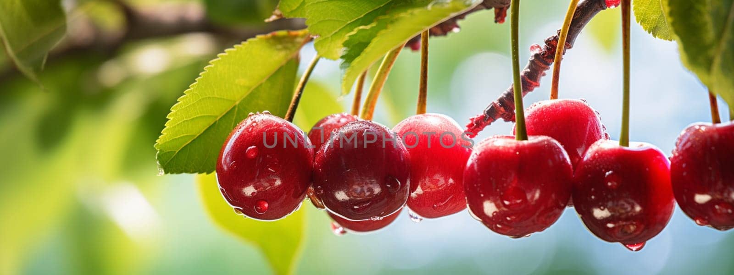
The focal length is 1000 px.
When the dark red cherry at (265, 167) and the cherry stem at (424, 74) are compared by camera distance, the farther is the cherry stem.
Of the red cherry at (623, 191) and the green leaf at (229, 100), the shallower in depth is the red cherry.
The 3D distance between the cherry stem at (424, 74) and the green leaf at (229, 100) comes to 52 millimetres.
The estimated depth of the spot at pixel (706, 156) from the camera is 203 millimetres.
